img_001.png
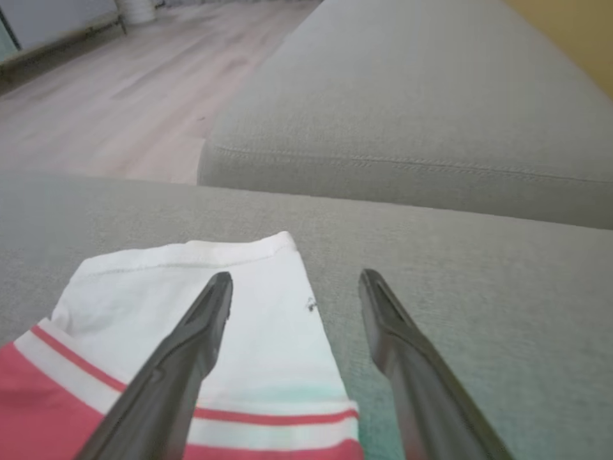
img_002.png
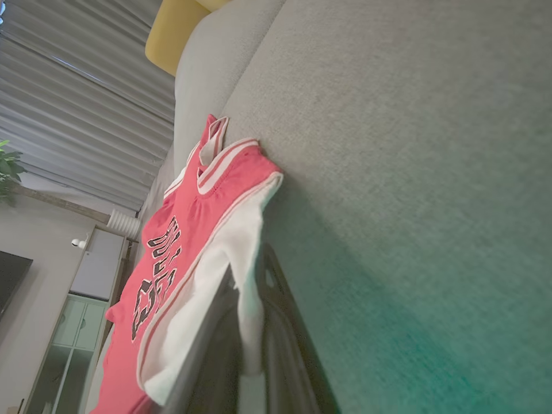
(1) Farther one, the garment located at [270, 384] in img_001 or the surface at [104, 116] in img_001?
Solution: Of the garment located at [270, 384] in img_001 and the surface at [104, 116] in img_001, the one farther from the camera is the surface at [104, 116] in img_001.
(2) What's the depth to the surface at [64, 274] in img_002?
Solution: The distance between the camera and the surface at [64, 274] in img_002 comes out to 251.3 centimeters.
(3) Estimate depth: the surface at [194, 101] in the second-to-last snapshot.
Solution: The picture puts the surface at [194, 101] in the second-to-last snapshot at a depth of 136.9 centimeters.
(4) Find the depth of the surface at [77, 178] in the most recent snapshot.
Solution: Seen from the camera, the surface at [77, 178] in the most recent snapshot lies at a depth of 354.6 centimeters.
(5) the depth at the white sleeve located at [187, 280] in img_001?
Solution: The camera is separated from the white sleeve located at [187, 280] in img_001 by 17.4 centimeters.
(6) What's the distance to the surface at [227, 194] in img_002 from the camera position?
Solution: In camera coordinates, the surface at [227, 194] in img_002 has a depth of 21.5 centimeters.
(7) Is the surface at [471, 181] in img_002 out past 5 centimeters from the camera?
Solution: Yes.
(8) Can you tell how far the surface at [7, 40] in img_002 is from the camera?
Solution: The surface at [7, 40] in img_002 appears at a camera distance of 267.0 centimeters.
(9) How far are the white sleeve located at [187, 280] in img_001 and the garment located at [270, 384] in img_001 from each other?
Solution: Measured point to point, the white sleeve located at [187, 280] in img_001 and the garment located at [270, 384] in img_001 are 7.8 centimeters apart.
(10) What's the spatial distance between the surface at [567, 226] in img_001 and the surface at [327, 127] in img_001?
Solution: The distance separating the surface at [567, 226] in img_001 and the surface at [327, 127] in img_001 is roughly 25.3 centimeters.
